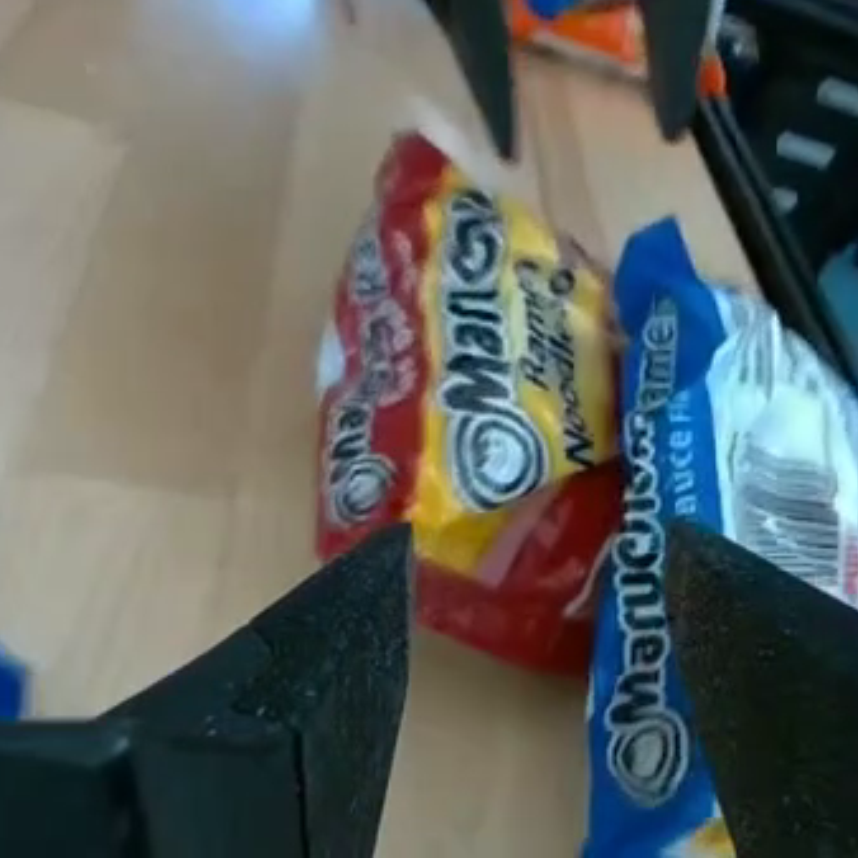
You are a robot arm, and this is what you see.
What's the end-to-end length of the red-and-yellow Maruchan packet at pixel <465, 366>? No need to be exact. 10 centimeters, roughly.
Could you tell me whether the red-and-yellow Maruchan packet at pixel <465, 366> would fit into a gap 3 centimeters wide? Return a boolean. false
